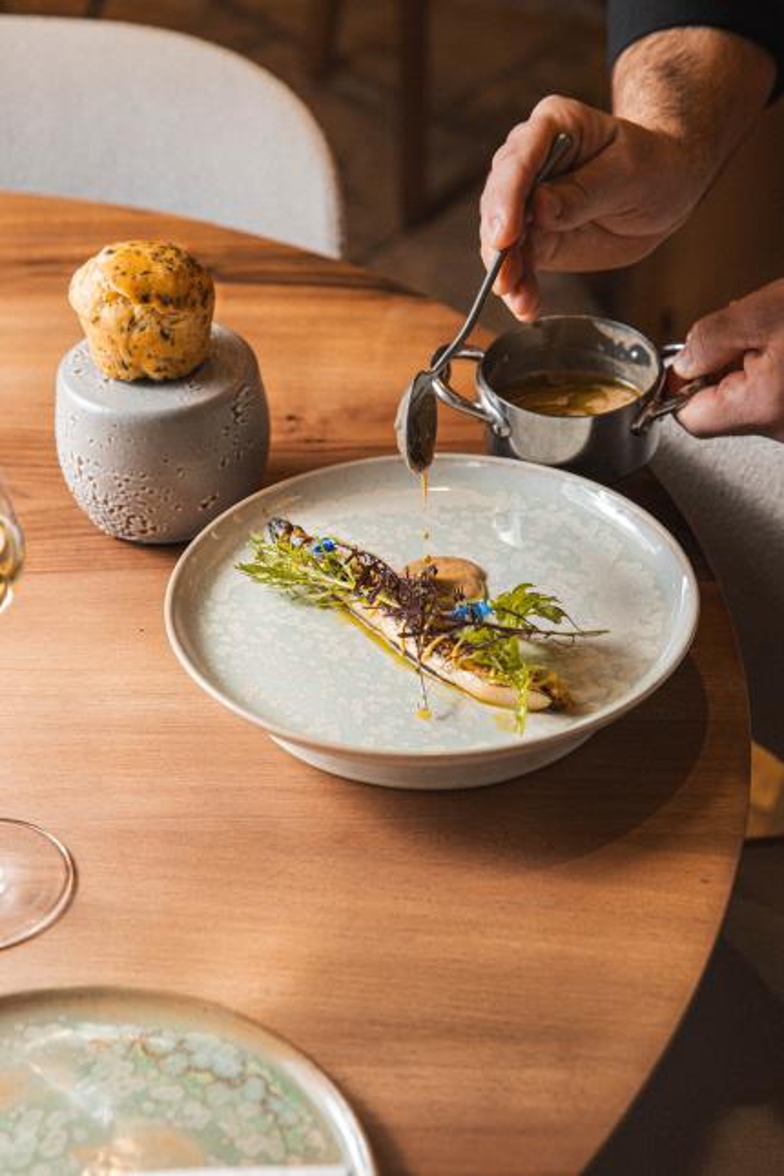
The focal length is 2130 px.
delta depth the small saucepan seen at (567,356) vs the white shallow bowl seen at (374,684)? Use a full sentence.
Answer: Relative to the camera, the small saucepan seen at (567,356) is deeper than the white shallow bowl seen at (374,684) by 0.180 metres.
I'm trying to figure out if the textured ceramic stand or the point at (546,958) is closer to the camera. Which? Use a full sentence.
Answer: Of the textured ceramic stand and the point at (546,958), the camera is closer to the point at (546,958).
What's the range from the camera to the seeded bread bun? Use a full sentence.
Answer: From the viewpoint of this photo, the seeded bread bun is 1.093 metres away.
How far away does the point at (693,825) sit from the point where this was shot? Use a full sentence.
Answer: The camera is separated from the point at (693,825) by 0.982 metres.
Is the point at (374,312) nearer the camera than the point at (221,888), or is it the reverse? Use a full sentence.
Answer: Looking at the point at (374,312) and the point at (221,888), what sits nearer the lens is the point at (221,888).
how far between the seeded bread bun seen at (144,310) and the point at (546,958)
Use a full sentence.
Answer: The seeded bread bun seen at (144,310) and the point at (546,958) are 0.397 metres apart.
